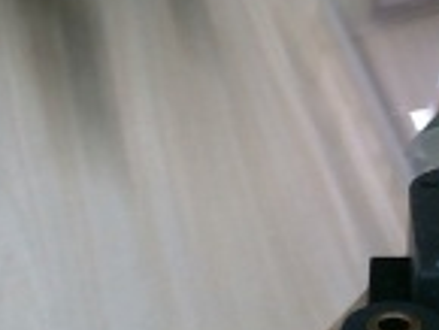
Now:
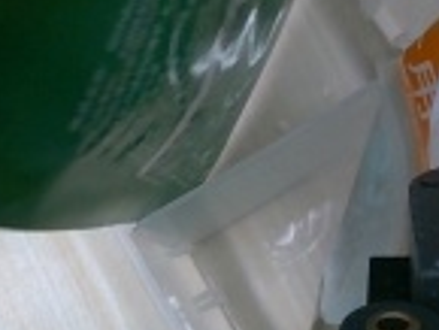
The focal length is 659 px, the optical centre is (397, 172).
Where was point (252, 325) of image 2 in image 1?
out of view
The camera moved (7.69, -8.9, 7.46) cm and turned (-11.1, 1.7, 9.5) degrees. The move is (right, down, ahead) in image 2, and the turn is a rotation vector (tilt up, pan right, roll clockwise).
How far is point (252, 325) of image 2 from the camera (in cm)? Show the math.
Same point in image 1: out of view, so can't triangulate
Estimated depth ≈ 26.4 cm
